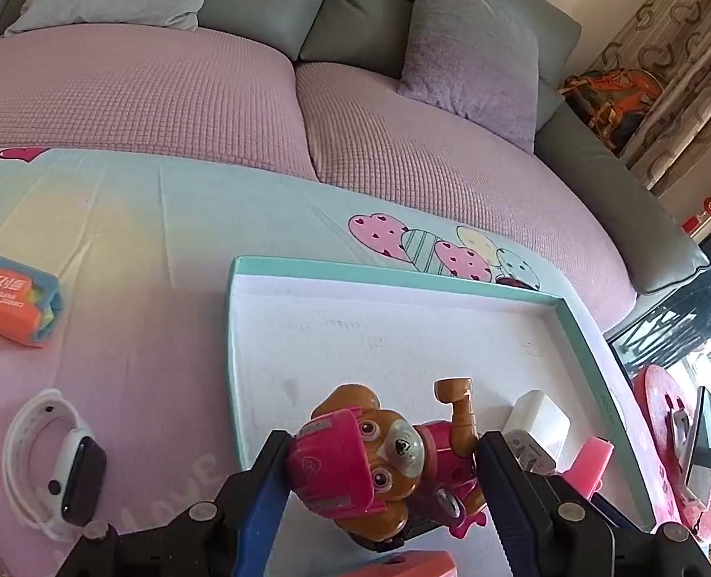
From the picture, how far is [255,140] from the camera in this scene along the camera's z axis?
1.209 feet

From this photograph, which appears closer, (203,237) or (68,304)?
(68,304)

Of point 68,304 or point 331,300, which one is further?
point 331,300

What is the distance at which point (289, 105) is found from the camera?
0.484 metres

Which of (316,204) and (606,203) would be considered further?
(606,203)

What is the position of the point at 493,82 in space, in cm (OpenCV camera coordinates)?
(29.1, -47.0, 71.4)

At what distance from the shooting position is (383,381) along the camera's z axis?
214 millimetres

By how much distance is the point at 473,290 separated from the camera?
0.272 metres

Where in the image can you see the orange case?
(8,301)

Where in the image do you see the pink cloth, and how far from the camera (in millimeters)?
(155, 411), 153 millimeters

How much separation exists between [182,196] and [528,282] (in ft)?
1.086

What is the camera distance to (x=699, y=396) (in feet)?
1.087

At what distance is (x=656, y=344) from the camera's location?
4.551ft

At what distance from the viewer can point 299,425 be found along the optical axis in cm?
17.6

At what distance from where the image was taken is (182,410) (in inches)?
6.25

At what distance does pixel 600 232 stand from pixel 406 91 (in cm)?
51.9

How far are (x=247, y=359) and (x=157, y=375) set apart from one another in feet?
0.159

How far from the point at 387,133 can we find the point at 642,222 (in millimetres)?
709

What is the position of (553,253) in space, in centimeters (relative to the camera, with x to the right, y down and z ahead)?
(31.4, -6.5, 54.9)
